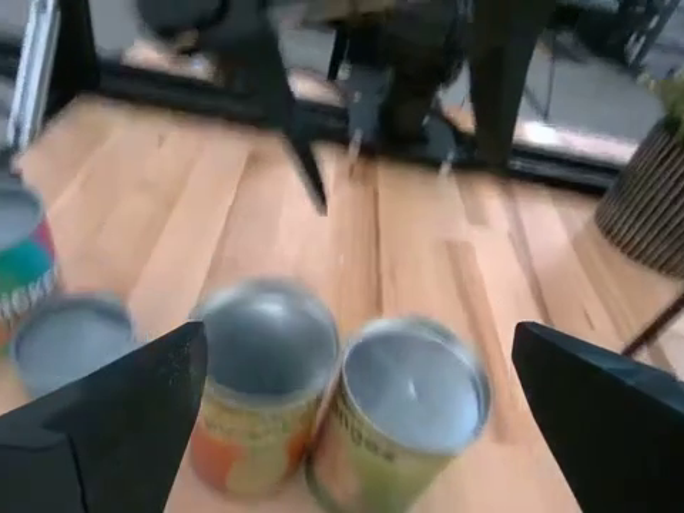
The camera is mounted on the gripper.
- Range to the spot at pixel <429, 89>?
- The camera is 49.2cm from the spot at pixel <429, 89>.
- Checking: how far is the spot at pixel <500, 231> from my camera right now?
- I'd estimate 46.9cm.
- Is the spot at pixel <46, 195> more remote from the camera than the spot at pixel <60, 116>?
- No
- What distance is the spot at pixel <495, 315> from the camera at?
- It's about 38.1cm away.
